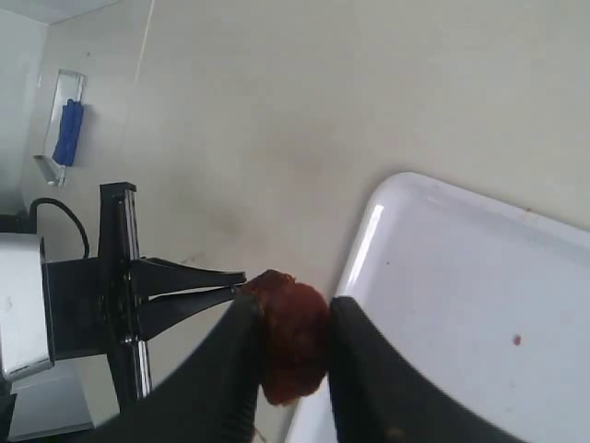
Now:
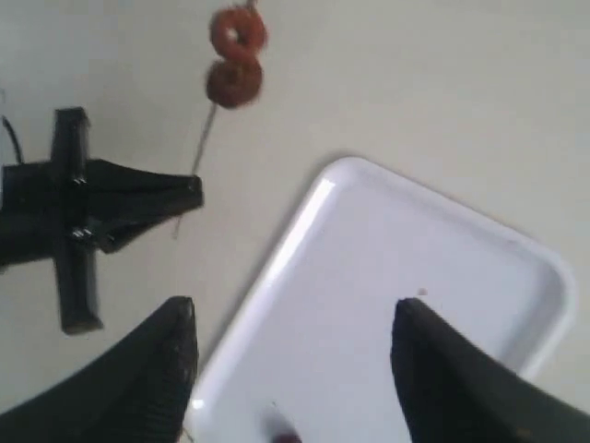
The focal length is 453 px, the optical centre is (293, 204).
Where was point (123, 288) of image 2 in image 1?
hidden
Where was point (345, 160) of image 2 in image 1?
[397, 176]
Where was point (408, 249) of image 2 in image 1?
[485, 281]
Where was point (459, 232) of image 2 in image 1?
[549, 253]
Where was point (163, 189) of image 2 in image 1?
moved
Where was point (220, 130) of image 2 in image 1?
[276, 163]
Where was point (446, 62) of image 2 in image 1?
[503, 33]
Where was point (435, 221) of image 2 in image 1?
[515, 242]
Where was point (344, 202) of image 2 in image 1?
[402, 228]
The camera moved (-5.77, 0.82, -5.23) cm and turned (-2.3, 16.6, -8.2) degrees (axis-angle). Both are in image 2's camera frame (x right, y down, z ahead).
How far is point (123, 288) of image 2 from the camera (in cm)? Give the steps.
Same point in image 1: hidden, so can't triangulate
Depth by eye ~ 48.0 cm
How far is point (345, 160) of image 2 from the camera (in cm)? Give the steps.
Same point in image 1: (397, 176)
Lens distortion: small
Without the rotation = (397, 176) rotated by (2.3, -16.6, 8.2) degrees = (269, 164)
Parallax in x = 269 - 345 = -76 px
Pixels from centre = 269 - 293 = -24 px
Depth = (focal length * move right - pixels from centre * move ahead) / parallax = (453 * (-5.77) - (-24) * (-5.23)) / (-76) = (-2613.81 - 125.52) / (-76) = -2739.33 / (-76) = 36.0 cm
